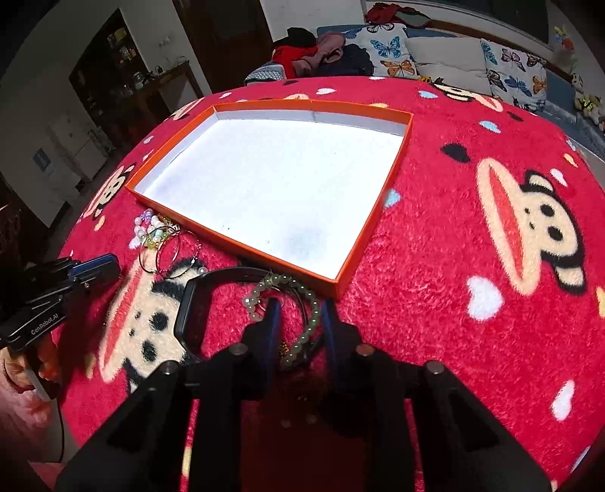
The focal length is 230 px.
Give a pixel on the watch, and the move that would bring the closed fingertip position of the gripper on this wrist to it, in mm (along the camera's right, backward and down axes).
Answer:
(193, 314), offset (-69, 1, 5)

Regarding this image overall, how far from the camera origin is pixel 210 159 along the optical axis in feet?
0.835

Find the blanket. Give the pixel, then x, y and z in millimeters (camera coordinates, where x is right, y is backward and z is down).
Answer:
[435, 303], at (81, -123, 34)

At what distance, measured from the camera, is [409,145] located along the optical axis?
0.204 metres

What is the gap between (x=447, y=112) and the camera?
22.6 cm

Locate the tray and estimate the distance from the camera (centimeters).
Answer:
(371, 222), 13.8 centimeters

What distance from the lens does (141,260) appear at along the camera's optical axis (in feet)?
0.630

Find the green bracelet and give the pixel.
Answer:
(293, 299)

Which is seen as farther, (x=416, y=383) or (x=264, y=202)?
(x=264, y=202)

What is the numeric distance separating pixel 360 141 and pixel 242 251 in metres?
0.161

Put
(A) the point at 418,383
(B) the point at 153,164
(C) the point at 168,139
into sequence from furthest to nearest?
(C) the point at 168,139
(B) the point at 153,164
(A) the point at 418,383

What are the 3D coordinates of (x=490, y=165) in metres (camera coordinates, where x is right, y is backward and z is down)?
(0.191, -0.167, -0.083)

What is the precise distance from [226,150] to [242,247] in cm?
17.9

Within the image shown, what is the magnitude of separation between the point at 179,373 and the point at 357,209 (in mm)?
151

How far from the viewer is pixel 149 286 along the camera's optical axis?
172mm

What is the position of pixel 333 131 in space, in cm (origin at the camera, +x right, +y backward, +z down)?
(3.3, -23.0, -12.6)

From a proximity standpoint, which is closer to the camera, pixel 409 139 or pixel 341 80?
pixel 409 139

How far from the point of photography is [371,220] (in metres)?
0.134

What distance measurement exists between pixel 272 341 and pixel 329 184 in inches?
5.37

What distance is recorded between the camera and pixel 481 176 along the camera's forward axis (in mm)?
164

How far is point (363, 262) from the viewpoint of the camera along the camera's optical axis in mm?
149
